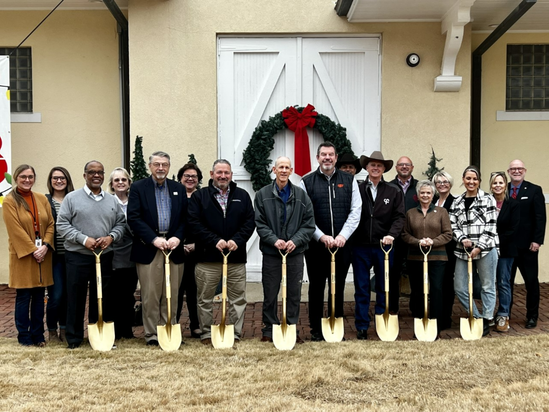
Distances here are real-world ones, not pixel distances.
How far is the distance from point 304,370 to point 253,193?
398 cm

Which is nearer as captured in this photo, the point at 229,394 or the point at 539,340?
the point at 229,394

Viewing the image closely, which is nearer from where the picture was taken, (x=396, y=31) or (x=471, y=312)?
(x=471, y=312)

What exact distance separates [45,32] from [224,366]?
249 inches

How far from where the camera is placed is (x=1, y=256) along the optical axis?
9014 mm

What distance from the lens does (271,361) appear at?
509cm

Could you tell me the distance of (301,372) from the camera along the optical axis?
475 centimetres

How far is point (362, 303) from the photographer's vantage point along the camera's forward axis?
19.8 feet

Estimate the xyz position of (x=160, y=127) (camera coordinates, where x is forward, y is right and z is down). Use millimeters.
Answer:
(8288, -1587, -1099)

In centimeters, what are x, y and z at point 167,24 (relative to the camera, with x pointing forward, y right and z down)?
(823, -149, -251)

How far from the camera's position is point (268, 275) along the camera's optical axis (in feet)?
19.3

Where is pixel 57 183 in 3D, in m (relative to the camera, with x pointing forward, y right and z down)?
(5.99, -2.19, -0.23)

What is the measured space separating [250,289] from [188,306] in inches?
86.2

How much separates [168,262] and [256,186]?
9.41 feet

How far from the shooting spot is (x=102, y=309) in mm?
5620

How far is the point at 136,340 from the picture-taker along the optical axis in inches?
233

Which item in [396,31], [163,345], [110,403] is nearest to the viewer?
[110,403]

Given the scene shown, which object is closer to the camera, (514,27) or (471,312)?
(471,312)

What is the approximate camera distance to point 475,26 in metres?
8.63

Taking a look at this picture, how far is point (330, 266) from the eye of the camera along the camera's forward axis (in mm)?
6067

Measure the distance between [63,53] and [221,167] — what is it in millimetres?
4536

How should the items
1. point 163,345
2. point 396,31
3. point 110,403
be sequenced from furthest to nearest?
point 396,31 > point 163,345 > point 110,403

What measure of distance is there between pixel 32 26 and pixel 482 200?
6898 millimetres
